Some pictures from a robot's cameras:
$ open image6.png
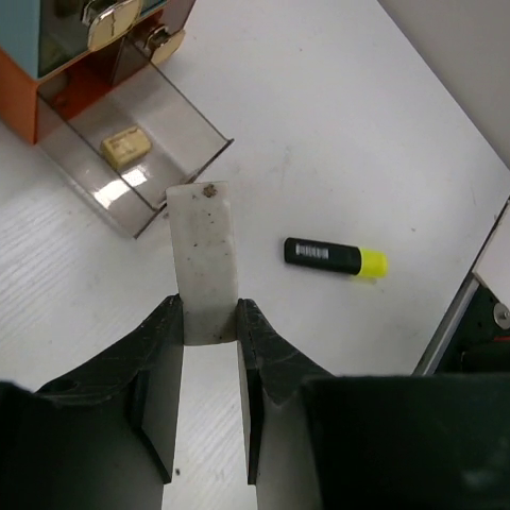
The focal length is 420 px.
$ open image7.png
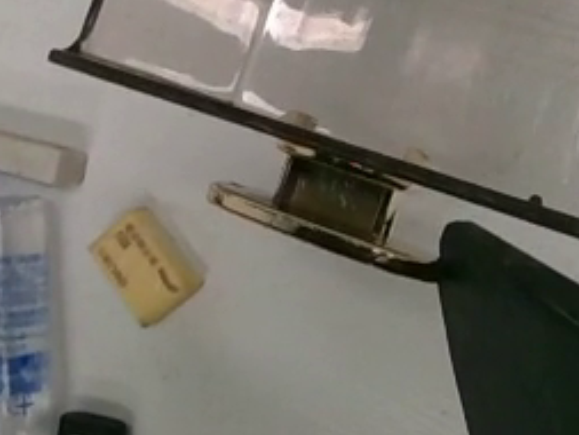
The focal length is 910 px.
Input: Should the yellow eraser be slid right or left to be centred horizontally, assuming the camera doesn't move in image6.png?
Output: right
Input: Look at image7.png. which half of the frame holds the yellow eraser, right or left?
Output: left
